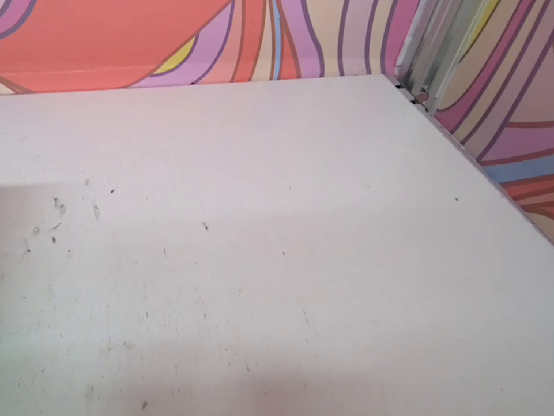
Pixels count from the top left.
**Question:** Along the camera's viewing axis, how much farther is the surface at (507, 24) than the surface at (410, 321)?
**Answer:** 17.4 cm

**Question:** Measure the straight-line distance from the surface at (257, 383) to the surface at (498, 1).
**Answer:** 38.6 cm

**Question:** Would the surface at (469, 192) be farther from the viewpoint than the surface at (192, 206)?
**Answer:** yes

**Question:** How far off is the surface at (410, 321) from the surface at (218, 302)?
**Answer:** 10.1 cm

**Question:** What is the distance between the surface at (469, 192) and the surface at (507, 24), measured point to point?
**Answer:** 17.0 cm

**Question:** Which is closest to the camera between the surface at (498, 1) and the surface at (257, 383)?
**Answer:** the surface at (257, 383)

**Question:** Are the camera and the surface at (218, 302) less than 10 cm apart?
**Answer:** no

